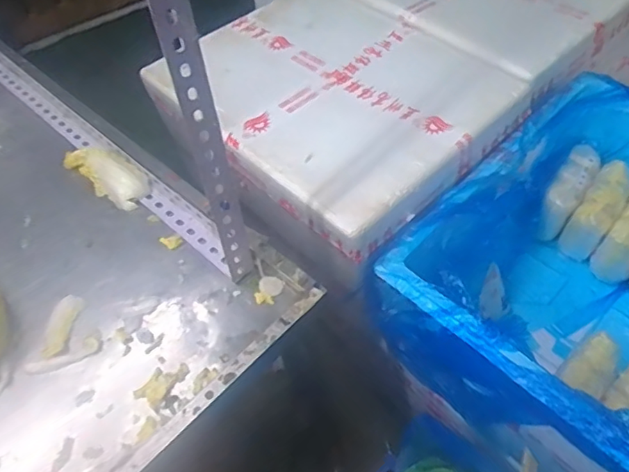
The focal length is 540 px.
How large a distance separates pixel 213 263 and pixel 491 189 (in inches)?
16.53

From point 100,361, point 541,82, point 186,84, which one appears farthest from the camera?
point 541,82

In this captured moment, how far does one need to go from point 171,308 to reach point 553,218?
671mm

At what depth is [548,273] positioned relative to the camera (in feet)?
3.229

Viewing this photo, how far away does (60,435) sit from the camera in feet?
2.069

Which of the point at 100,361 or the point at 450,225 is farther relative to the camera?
the point at 450,225

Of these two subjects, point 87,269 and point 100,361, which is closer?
point 100,361

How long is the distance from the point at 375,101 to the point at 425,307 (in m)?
0.374

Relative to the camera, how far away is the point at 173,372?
0.659 meters

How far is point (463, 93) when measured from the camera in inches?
33.90

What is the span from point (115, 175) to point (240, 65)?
0.309 meters

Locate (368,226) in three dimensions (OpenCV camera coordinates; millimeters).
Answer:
(80, -14, 761)

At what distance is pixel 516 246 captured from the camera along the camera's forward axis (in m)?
0.985

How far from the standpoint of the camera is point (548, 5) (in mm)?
995

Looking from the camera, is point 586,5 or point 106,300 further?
point 586,5

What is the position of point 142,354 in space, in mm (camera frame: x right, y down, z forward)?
(-191, 133, 680)

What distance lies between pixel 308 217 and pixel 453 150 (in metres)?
0.246

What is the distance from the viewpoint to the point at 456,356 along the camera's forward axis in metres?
0.742

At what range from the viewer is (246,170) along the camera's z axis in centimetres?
89.8

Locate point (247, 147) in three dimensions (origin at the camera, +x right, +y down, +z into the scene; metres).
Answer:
(-0.103, -0.144, 0.888)

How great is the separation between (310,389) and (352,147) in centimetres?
46.8

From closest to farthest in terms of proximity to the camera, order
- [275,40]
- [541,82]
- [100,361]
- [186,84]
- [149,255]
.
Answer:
[186,84]
[100,361]
[149,255]
[541,82]
[275,40]

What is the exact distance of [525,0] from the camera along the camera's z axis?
1.022 meters
